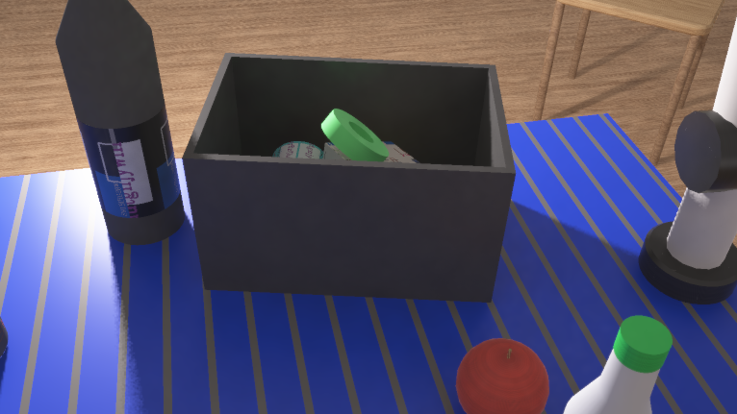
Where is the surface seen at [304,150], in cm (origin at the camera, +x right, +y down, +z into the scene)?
(-7.0, -6.2, 79.2)

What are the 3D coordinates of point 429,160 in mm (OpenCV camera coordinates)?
(74, -56, 878)

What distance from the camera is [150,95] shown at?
716mm

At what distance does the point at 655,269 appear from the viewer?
2.506 ft

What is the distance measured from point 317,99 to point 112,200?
0.249 meters

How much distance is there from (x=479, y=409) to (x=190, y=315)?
307 millimetres

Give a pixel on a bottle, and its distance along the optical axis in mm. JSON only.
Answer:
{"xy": [119, 109], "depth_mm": 700}

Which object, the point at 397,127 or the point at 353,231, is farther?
the point at 397,127

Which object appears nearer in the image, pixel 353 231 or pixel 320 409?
pixel 320 409

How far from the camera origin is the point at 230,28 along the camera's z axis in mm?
2827

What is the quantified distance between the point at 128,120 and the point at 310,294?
25.2 centimetres

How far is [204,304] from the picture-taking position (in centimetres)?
74.6

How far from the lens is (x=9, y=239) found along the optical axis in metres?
0.813

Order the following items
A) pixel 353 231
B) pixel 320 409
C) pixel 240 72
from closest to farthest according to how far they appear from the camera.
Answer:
pixel 320 409, pixel 353 231, pixel 240 72

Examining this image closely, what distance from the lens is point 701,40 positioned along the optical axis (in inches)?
90.00

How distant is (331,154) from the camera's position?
30.36 inches

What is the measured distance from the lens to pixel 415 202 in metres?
0.673

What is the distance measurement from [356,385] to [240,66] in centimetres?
37.3
